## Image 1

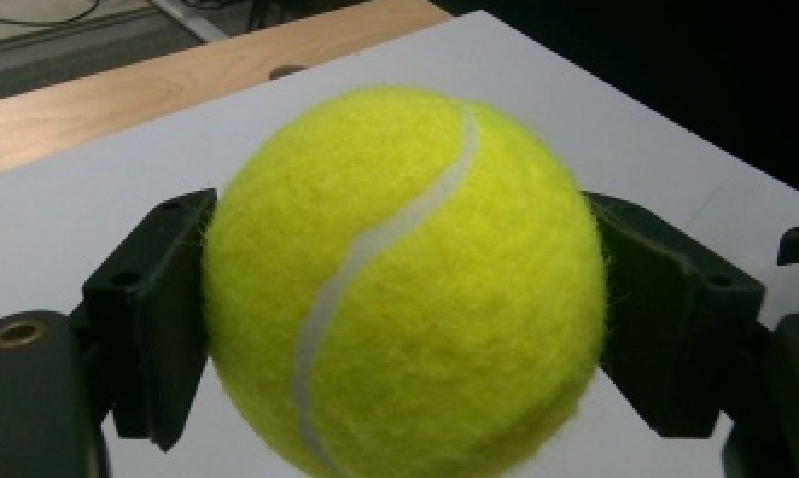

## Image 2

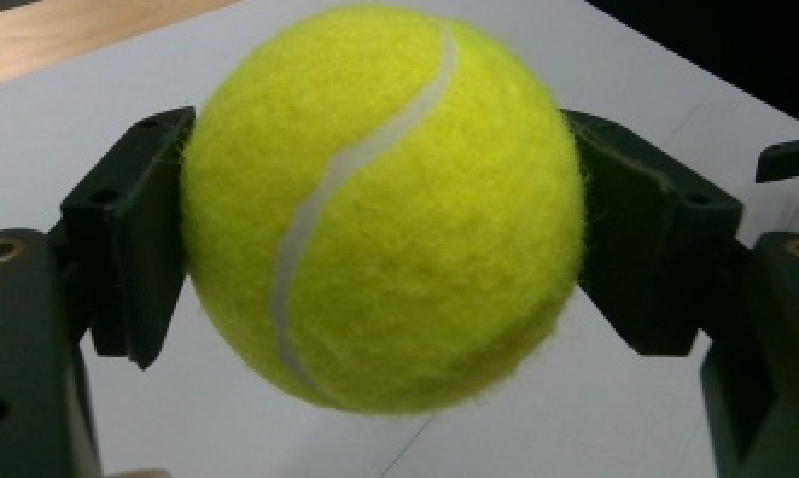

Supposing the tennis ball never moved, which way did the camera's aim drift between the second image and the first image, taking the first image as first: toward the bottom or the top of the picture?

the bottom

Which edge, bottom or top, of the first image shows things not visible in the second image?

top

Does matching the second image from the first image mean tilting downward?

yes

